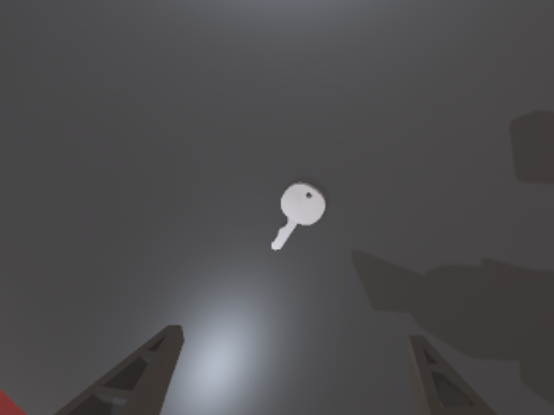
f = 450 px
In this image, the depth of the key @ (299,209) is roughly 0.29 m.
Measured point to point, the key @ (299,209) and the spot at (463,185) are 0.10 m apart.
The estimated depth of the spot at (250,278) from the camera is 0.33 m.
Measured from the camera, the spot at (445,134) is 0.24 m away.
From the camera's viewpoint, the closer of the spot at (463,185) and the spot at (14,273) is the spot at (463,185).
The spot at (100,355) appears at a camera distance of 0.44 m.
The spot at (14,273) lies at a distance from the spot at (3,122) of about 0.17 m.
